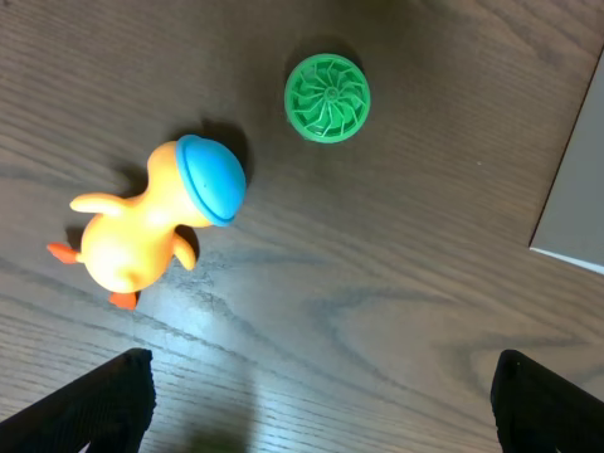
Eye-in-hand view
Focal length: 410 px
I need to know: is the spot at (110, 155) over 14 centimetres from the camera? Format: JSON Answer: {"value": true}
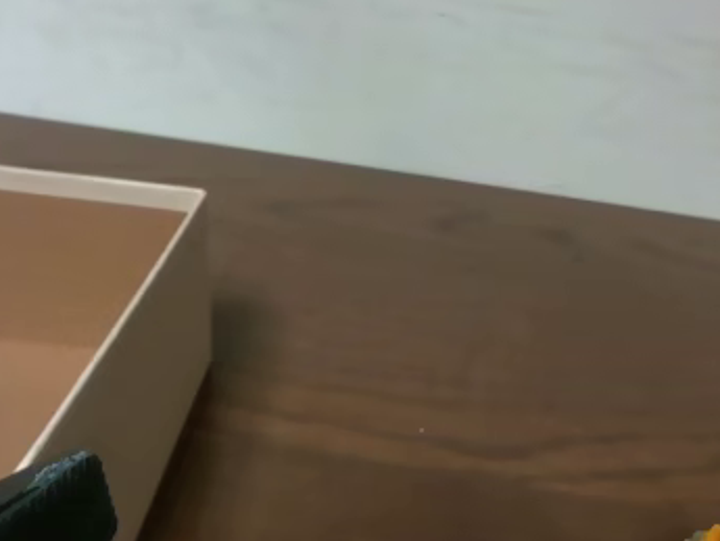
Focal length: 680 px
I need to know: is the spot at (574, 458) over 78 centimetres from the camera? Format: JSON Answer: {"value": false}
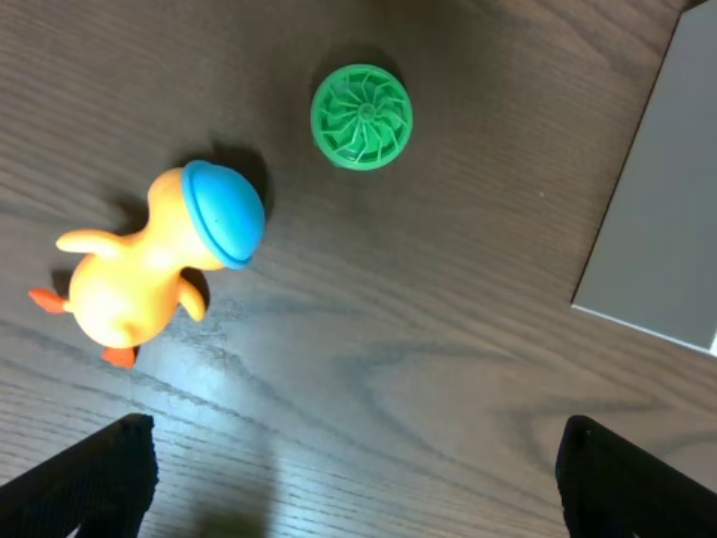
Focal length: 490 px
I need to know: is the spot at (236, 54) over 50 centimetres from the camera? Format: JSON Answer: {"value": false}
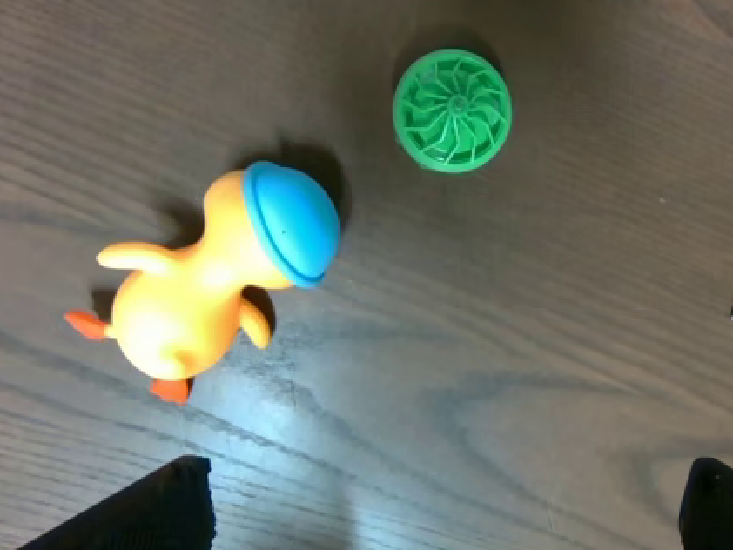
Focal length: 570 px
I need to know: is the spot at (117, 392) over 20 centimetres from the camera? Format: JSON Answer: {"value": true}
